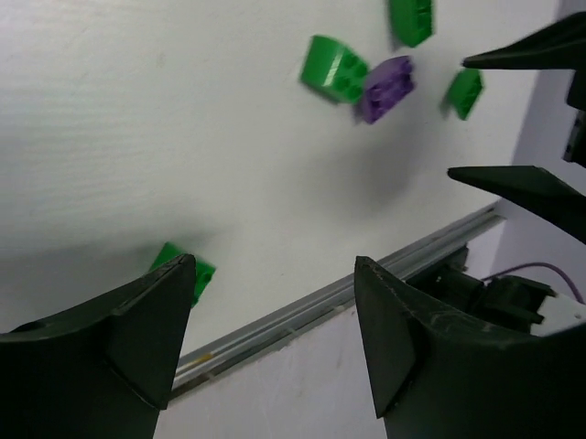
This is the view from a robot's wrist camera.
> Which vertical edge of the picture, left or right, is furthest from the green brick seen at (412, 16)?
A. right
B. left
B. left
> If a vertical line through the gripper splits the frame and I delete the piece holding the green brick seen at (412, 16), is it the left or right piece that gets deleted?
A. left
B. right
B. right
